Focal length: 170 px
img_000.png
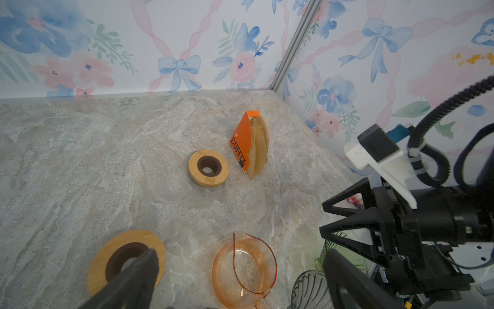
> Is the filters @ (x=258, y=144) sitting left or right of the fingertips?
Easy: right.
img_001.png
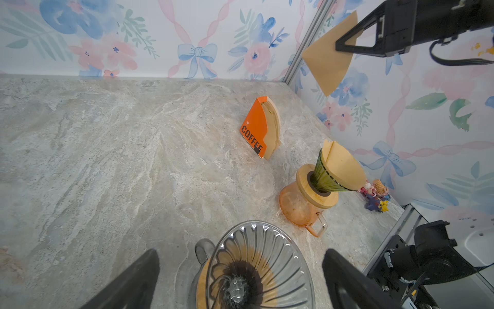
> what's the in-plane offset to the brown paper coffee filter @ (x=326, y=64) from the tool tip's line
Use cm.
The offset is 16.9 cm right and 9.0 cm up.
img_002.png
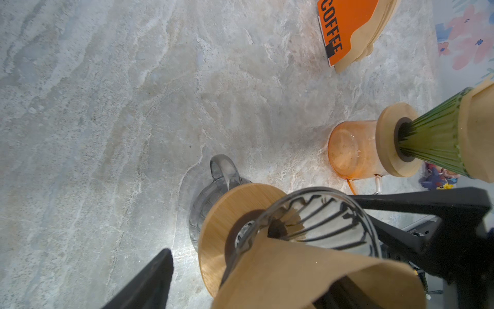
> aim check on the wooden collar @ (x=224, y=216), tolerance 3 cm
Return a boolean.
True
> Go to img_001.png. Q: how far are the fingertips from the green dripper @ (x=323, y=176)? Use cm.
approx 28.1 cm
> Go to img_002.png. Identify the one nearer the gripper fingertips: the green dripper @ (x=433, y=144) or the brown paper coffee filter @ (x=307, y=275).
The brown paper coffee filter is nearer.
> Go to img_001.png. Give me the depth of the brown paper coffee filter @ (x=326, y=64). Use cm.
Estimated at 34.0 cm.
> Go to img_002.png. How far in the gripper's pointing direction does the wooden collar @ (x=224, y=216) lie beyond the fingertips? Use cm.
Approximately 4.4 cm.
